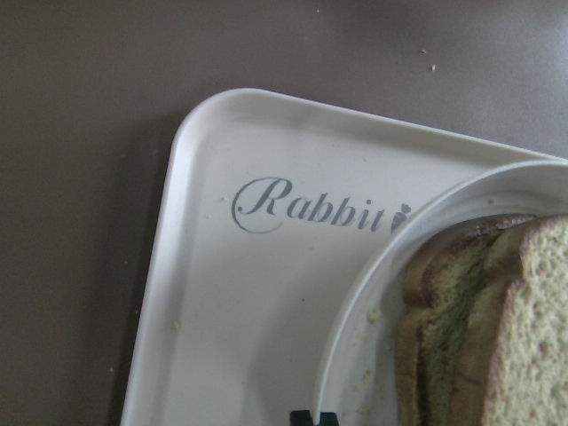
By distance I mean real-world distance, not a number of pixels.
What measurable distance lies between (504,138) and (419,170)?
0.189 feet

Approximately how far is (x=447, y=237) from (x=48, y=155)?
170 millimetres

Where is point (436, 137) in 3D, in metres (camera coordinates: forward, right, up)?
(0.210, 0.077, 0.040)

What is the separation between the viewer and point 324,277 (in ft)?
0.639

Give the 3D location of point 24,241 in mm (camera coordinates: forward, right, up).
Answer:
(169, -106, -11)

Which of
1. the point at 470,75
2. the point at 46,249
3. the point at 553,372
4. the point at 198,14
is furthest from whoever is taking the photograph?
the point at 470,75

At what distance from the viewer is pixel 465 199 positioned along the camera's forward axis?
181 mm

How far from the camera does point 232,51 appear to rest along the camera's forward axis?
0.650 feet

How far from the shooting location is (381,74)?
8.45 inches

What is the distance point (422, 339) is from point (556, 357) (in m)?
0.047

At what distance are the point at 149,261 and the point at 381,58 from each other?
6.05 inches

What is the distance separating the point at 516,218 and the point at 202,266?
13.8cm

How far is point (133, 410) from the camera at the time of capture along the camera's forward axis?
0.166 meters

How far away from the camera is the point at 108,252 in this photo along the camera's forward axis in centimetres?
17.6

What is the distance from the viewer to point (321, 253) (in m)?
0.196

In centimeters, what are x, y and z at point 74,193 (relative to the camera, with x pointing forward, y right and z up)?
(17.5, -8.9, 0.9)

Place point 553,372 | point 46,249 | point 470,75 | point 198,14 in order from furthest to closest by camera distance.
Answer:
point 470,75 → point 198,14 → point 46,249 → point 553,372

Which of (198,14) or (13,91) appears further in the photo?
(198,14)

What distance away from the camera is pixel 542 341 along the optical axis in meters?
0.146

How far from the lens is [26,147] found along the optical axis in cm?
17.3

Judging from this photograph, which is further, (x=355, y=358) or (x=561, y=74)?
(x=561, y=74)

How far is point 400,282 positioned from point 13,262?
158 millimetres

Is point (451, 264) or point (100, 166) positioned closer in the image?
point (451, 264)
